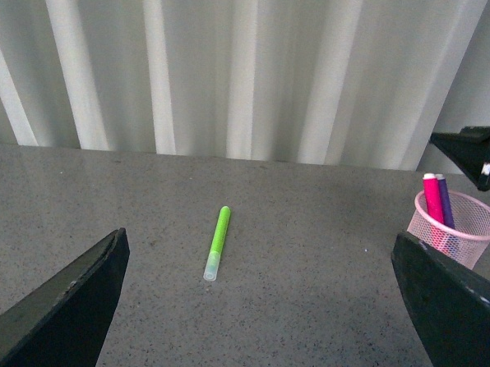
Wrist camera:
Prompt: In the gripper's own coordinates, how far up or down is the green marker from its approach axis? Give it in inches. A rough figure will do.
Response: down 9

Prompt: Am I to the right of the pink pen, meaning I should slide left?
Response: No.

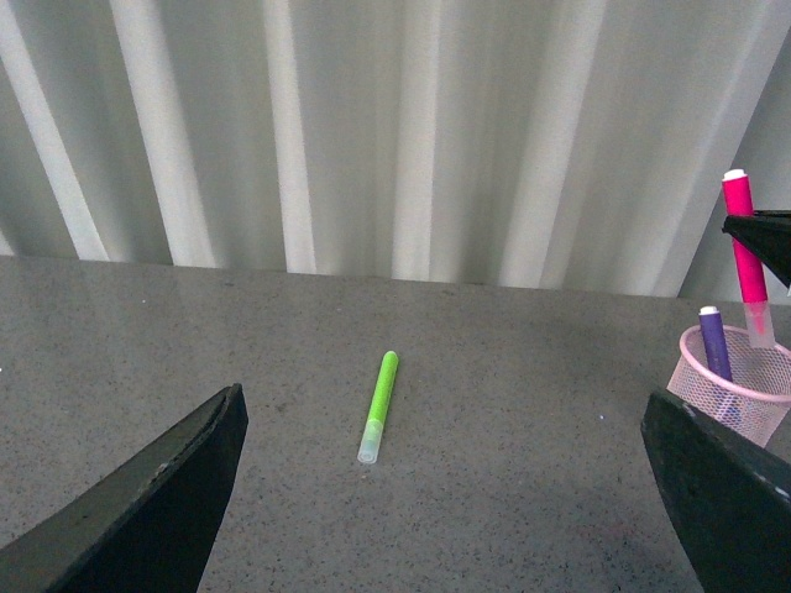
Prompt: In the gripper's own coordinates, how far up or down is the green marker from its approach axis? Give it in inches. A rough figure will do.
Response: down 9

Prompt: Am I to the right of the purple pen at (712, 330), meaning I should slide left?
Response: No.

